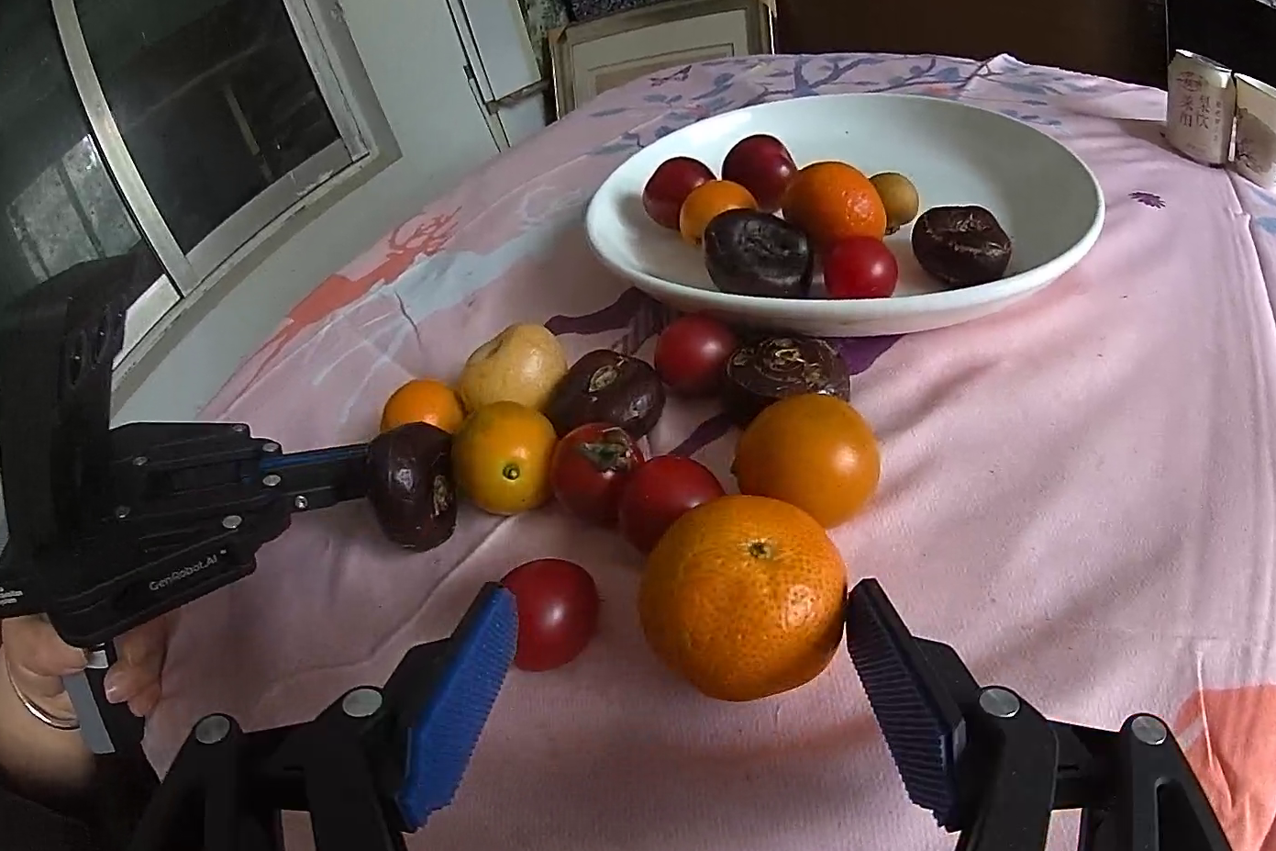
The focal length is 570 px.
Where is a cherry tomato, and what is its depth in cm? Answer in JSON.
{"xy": [554, 595], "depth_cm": 13.7}
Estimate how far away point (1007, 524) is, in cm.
14.1
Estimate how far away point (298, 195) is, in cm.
102.0
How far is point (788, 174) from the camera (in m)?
0.255
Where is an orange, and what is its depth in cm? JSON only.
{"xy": [743, 587], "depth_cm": 10.8}
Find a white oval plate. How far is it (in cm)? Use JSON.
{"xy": [957, 151], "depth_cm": 28.0}
